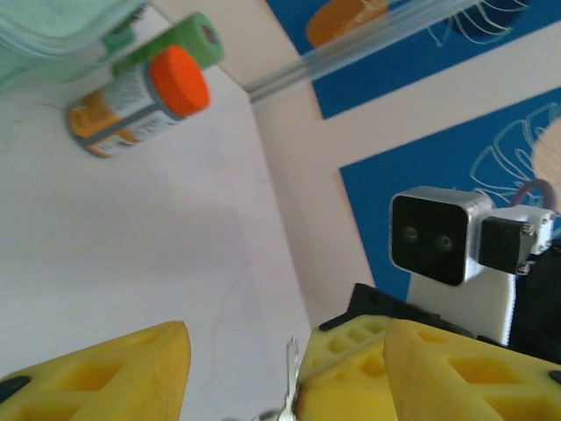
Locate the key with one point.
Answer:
[290,377]

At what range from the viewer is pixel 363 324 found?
0.161 meters

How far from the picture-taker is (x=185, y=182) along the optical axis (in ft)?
1.352

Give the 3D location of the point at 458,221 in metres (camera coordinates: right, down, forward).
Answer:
(0.081, 0.005, 0.156)

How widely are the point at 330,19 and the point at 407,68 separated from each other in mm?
181

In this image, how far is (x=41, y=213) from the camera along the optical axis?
9.33 inches

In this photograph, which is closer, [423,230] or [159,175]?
[423,230]

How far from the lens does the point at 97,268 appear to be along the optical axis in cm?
26.4

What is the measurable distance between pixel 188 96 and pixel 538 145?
2.025 feet

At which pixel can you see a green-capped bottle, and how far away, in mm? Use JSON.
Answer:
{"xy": [188, 39], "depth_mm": 321}

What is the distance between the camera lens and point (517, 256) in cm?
14.7

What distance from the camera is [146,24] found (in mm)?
451

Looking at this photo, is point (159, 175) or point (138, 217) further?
point (159, 175)

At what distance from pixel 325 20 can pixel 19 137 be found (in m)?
0.581

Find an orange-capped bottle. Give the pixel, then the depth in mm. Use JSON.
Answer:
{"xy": [140, 93], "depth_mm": 255}

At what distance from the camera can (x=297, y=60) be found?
0.737 meters

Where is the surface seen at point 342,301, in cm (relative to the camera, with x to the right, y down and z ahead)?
(12.0, 17.9, 67.5)

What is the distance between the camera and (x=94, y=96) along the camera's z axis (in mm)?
271

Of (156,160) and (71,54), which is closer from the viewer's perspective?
(71,54)

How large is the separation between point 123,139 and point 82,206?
62 millimetres
